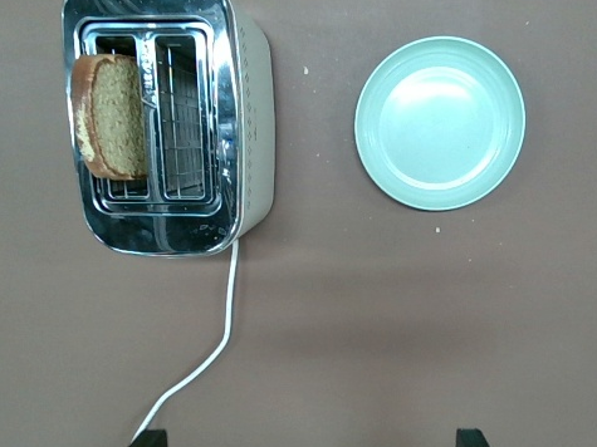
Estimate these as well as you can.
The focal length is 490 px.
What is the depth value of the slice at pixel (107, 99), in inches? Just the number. 15.8
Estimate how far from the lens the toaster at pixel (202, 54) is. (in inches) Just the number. 16.1
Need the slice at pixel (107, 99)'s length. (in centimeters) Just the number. 10.1
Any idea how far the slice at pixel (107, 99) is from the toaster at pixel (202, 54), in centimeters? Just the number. 8.7
